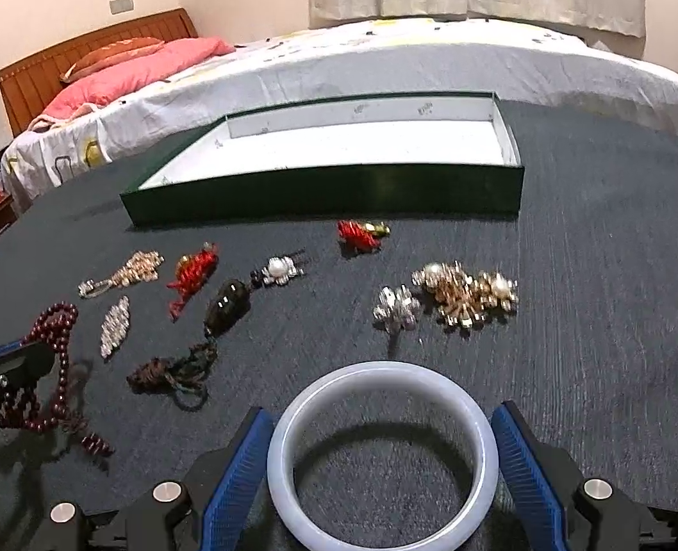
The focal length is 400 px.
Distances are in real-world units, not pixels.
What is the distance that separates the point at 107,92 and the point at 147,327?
4.214 ft

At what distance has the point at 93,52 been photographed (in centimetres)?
120.1

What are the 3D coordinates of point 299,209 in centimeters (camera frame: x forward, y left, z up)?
(28.3, 2.9, 4.8)

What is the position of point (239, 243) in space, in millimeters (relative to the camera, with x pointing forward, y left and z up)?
(267, 69, 23)

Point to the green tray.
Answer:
(327, 191)

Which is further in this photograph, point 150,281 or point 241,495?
point 150,281

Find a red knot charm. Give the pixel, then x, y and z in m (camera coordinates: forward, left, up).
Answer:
(195, 271), at (0.231, 0.089, 0.004)

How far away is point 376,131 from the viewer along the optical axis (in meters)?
0.401

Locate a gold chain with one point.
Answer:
[124,274]

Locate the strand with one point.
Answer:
[63,378]

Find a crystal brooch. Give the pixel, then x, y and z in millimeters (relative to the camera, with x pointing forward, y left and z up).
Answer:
(113, 325), at (213, 140, -27)

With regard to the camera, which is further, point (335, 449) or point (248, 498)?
point (335, 449)

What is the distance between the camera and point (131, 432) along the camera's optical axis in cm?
15.7

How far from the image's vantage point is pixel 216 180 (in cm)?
27.7

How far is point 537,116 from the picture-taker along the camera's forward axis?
436mm

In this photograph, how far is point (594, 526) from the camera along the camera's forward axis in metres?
0.051

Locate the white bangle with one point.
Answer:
[384, 470]

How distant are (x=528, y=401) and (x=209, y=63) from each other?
1520 mm

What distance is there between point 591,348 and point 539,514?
0.366 ft

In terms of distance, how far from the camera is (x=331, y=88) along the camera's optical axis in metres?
0.626

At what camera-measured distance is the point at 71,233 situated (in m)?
0.373

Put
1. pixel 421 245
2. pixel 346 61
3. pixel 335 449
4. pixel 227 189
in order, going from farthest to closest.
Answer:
pixel 346 61, pixel 227 189, pixel 421 245, pixel 335 449

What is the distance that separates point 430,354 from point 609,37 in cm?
212.6
